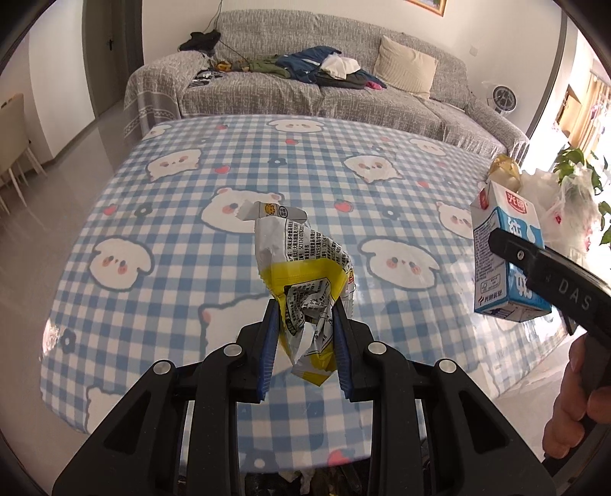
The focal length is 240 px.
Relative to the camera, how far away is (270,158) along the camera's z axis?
0.357m

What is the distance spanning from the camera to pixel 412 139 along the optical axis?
0.505 m

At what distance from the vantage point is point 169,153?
349 millimetres

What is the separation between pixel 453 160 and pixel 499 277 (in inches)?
19.85

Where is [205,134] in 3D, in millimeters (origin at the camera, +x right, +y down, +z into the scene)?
(-194, -230, 396)

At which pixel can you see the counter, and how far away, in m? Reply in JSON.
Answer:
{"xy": [183, 214], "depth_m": 0.266}

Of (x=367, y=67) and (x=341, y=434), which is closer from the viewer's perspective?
(x=341, y=434)

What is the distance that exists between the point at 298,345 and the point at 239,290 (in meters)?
0.128

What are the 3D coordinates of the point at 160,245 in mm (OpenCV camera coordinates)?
(-164, -6, 234)

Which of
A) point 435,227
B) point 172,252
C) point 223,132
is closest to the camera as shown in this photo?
point 172,252

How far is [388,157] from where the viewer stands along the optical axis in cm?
41.3

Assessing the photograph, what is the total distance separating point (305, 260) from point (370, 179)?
0.286 metres

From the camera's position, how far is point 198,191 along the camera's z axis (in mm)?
292

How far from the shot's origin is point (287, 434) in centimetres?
14.4

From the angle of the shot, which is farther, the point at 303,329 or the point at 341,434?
the point at 341,434

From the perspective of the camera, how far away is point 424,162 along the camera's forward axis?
1.421ft

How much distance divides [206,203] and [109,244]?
0.146 m

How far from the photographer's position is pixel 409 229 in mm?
297

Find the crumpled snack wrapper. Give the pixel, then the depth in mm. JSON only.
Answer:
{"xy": [306, 290], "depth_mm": 112}
